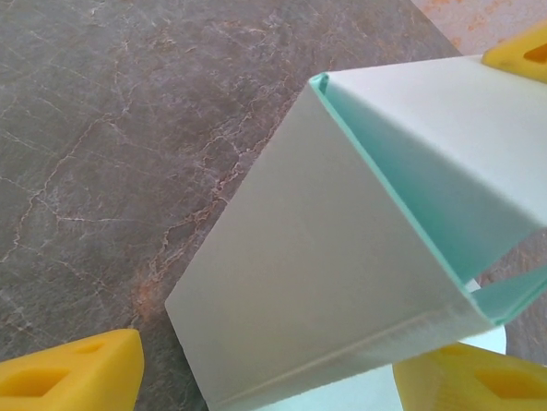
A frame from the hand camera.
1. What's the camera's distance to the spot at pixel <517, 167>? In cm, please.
about 6.2cm
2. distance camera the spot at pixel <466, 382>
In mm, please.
about 65mm
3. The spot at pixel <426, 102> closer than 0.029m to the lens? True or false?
false
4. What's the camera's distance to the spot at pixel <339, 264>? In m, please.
about 0.069m
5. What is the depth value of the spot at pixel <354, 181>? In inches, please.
about 2.5in
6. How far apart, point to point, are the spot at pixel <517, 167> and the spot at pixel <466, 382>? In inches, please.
about 1.5in
